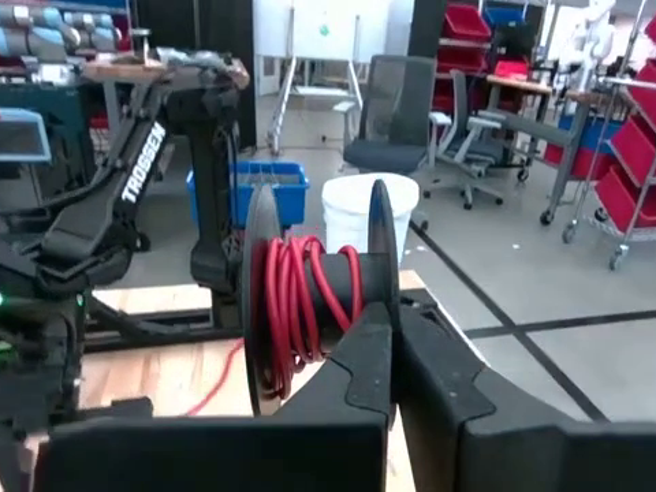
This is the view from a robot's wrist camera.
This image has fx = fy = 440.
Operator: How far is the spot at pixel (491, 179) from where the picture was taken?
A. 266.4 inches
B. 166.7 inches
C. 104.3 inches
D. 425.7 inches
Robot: B
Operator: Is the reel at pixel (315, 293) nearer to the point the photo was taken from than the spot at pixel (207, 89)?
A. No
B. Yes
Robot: B
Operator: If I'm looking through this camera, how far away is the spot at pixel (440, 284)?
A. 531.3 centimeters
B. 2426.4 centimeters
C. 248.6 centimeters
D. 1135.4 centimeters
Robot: C
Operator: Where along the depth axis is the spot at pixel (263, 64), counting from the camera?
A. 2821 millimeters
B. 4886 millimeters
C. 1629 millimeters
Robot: B
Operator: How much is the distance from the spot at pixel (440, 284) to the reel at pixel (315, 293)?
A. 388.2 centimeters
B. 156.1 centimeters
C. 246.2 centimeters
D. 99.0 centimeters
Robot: C
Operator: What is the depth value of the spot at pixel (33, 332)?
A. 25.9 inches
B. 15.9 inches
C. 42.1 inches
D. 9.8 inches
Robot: B
